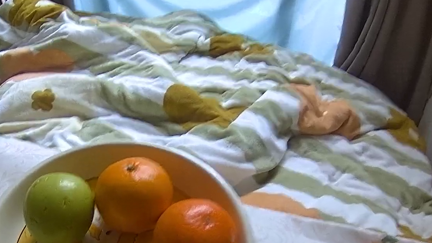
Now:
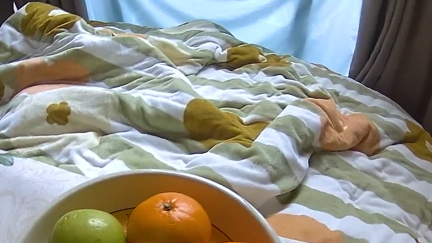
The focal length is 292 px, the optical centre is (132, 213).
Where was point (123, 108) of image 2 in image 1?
[105, 94]
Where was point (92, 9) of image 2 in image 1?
[79, 0]
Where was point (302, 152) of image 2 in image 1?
[280, 135]
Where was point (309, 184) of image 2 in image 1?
[286, 165]
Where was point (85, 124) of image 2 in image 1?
[69, 110]
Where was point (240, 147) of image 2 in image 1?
[217, 128]
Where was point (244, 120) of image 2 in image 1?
[224, 105]
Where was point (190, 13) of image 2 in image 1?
[176, 4]
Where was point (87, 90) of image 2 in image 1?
[71, 77]
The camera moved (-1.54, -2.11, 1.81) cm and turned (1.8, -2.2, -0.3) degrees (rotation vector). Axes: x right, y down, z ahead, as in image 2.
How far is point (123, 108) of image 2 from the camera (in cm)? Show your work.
Same point in image 1: (105, 94)
Lens distortion: too large to triangulate
Estimated depth ≈ 62.8 cm
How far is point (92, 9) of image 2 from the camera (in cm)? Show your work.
Same point in image 1: (79, 0)
Lens distortion: too large to triangulate
Estimated depth ≈ 124.3 cm
